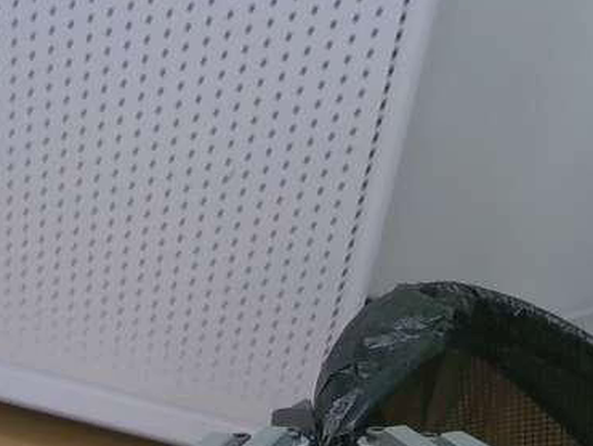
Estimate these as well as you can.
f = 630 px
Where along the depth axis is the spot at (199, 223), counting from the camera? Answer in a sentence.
I'd say 58.5 centimeters.

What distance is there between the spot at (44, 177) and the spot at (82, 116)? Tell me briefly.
roughly 7.2 centimeters

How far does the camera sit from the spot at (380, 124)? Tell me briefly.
Around 54.9 centimeters.

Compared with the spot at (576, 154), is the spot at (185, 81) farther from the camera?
No.

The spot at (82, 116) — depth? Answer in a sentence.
It's about 57.7 centimeters away.

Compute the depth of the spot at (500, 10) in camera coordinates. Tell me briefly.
99.5 centimeters or so.

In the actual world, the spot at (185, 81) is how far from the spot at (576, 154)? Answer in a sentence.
The distance is about 72.5 centimeters.

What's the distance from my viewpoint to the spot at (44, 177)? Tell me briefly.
About 59.7 centimeters from the camera.

